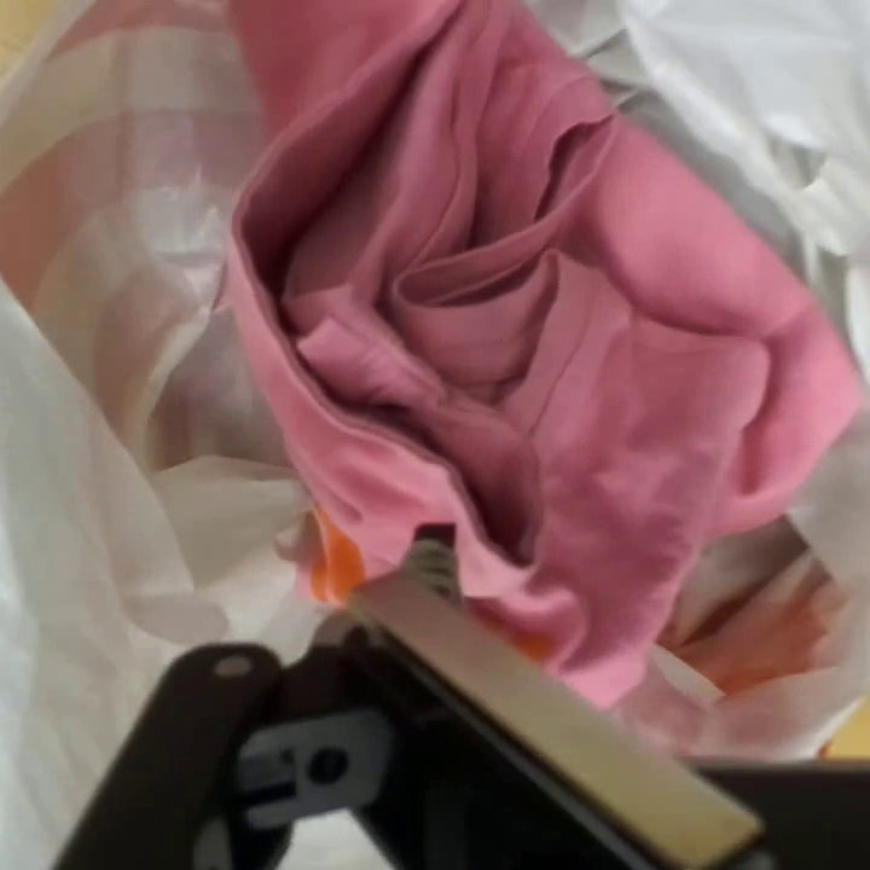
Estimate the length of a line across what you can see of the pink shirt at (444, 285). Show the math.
Real span ≈ 17.7 cm
Edge pixels: (260, 103), (706, 544)
Span in pixels = √((706 - 260)² + (544 - 103)²) = 627 px
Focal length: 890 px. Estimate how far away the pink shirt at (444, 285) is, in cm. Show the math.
Depth = focal length · real span / span in pixels = 890 · 17.7 / 627 = 25.1 cm
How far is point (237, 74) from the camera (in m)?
0.267
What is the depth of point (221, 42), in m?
0.263
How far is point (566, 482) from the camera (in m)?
0.242
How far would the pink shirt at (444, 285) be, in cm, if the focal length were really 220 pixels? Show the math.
Depth = focal length · real span / span in pixels = 220 · 17.7 / 627 = 6.2 cm
